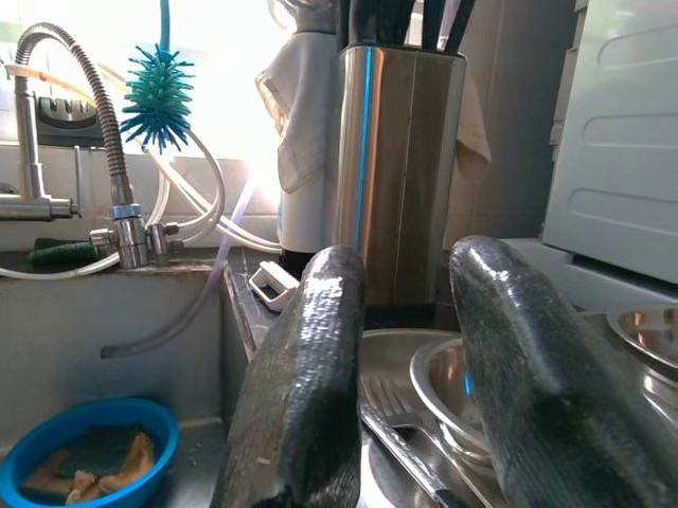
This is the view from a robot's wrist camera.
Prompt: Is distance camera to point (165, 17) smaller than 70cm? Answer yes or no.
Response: Yes

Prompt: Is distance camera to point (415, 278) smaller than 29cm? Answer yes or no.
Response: No

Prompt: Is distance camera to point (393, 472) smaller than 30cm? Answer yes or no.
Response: Yes

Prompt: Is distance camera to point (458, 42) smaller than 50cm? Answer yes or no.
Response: Yes

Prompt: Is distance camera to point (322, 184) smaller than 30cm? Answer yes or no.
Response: No

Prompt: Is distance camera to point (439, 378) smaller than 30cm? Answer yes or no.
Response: Yes

